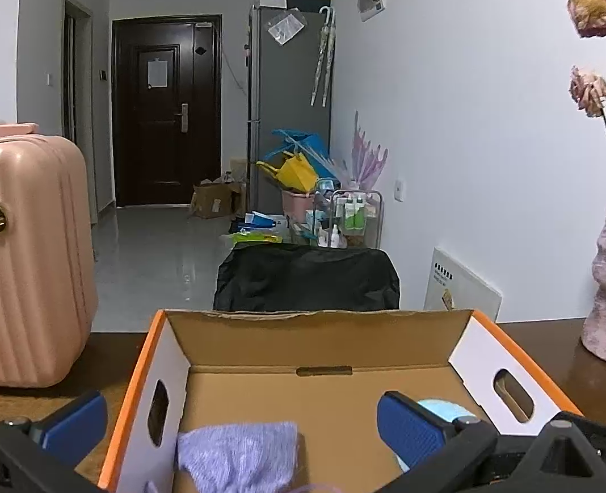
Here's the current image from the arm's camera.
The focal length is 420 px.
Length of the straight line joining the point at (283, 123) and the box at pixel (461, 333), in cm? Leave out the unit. 258.8
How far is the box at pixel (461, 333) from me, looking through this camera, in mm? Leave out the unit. 437
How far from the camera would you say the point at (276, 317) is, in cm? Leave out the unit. 40.0
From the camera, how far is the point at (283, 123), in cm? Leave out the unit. 283.3
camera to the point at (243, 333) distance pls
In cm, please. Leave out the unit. 40.0
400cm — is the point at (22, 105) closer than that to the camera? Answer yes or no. Yes
